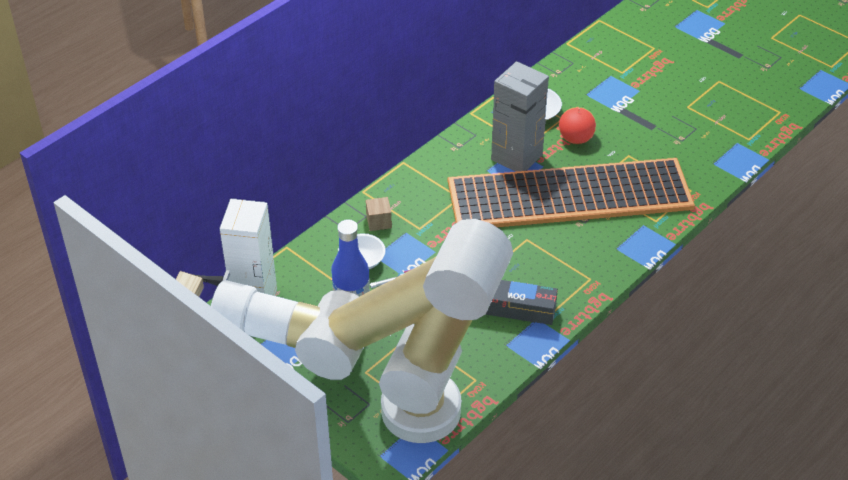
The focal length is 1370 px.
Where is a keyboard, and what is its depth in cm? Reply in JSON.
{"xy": [571, 193], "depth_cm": 250.6}
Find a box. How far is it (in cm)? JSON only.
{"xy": [249, 245], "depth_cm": 219.2}
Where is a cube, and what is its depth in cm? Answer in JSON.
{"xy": [378, 214], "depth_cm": 243.4}
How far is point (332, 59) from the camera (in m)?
2.811
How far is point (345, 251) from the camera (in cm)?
215.9
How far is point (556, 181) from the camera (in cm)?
252.4
